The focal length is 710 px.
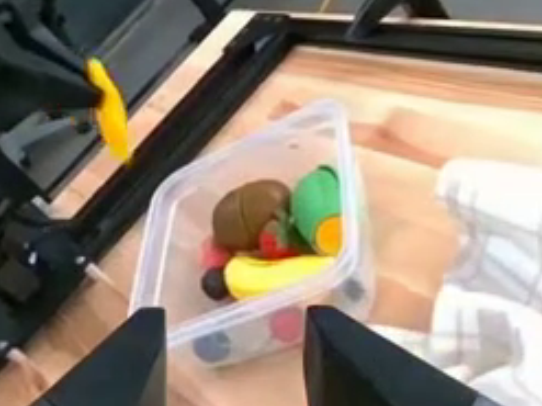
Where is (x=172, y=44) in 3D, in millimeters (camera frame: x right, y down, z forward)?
(-457, -716, 3203)

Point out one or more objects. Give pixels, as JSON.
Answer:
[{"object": "banana", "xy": [277, 275]}]

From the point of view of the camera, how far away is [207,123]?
713 mm

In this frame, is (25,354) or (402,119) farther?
(25,354)

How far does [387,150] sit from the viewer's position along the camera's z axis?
1.815 feet

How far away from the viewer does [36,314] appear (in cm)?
64.1

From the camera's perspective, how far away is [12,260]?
638 millimetres

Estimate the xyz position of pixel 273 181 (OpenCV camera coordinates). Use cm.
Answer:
(-0.1, -1.6, 53.8)

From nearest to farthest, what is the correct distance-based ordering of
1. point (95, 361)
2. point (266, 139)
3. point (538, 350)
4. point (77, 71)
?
point (95, 361), point (538, 350), point (77, 71), point (266, 139)

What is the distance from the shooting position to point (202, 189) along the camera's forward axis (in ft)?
1.825

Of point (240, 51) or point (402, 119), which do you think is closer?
point (402, 119)

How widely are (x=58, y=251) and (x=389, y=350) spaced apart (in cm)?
61.8

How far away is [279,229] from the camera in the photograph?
19.43 inches

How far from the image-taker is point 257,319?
1.453 ft

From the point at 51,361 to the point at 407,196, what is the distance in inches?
13.25

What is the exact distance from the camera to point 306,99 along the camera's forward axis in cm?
66.2

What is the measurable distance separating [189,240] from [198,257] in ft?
0.051

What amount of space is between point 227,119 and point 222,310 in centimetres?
32.5
